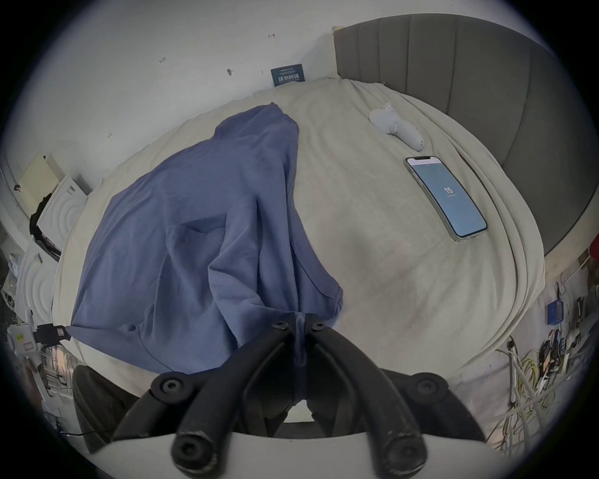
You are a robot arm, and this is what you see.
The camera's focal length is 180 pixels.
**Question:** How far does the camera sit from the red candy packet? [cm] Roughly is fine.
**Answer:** There isn't a red candy packet in this view.

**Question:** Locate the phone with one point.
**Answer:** (446,198)

